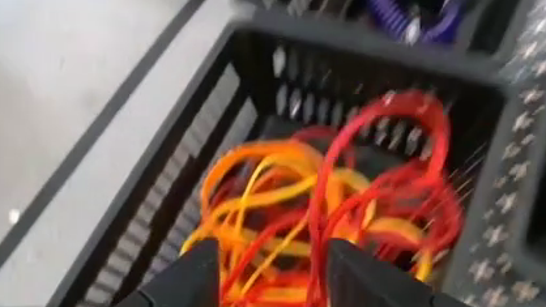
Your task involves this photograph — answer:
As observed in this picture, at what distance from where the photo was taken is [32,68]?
1.72 metres

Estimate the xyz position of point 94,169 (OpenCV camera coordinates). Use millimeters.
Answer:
(-608, 53, 1395)

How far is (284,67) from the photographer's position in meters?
0.19

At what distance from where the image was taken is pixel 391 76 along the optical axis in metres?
0.17

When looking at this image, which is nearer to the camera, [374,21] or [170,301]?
[170,301]

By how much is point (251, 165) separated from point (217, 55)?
0.05 meters

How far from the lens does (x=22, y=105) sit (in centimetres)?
161.9

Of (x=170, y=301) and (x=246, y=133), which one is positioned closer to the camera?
(x=170, y=301)

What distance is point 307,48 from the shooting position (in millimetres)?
175

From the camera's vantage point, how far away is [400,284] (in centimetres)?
7.7

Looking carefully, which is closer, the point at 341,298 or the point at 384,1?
the point at 341,298

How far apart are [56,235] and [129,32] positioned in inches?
34.24

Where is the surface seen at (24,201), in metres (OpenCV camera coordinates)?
(-0.860, 0.165, 1.381)

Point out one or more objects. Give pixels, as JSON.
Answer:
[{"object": "orange-red rubber bands", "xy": [319, 244]}]

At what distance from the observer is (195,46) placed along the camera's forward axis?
159.6 centimetres

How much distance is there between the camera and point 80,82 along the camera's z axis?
5.306ft

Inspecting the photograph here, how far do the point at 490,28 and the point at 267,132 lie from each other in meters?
0.12

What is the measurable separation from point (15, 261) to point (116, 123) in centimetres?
57.0
